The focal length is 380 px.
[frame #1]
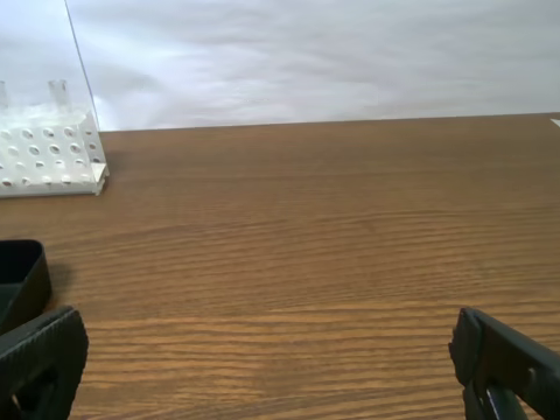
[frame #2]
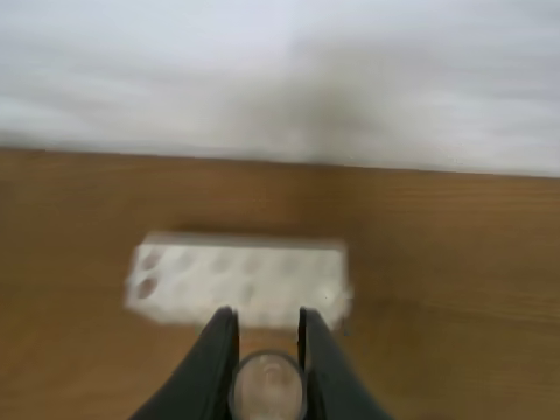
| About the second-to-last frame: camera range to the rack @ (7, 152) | 40.1 cm |
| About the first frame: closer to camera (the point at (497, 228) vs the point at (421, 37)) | the point at (497, 228) |
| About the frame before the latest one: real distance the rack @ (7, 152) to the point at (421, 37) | 55.8 cm |
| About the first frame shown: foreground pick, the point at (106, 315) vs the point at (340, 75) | the point at (106, 315) |
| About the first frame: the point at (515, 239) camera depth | 38.0 cm |
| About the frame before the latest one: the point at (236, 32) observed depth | 53.2 cm |
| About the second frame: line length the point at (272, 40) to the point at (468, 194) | 27.9 cm |
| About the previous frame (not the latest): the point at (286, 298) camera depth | 31.7 cm |
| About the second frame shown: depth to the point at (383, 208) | 43.3 cm |
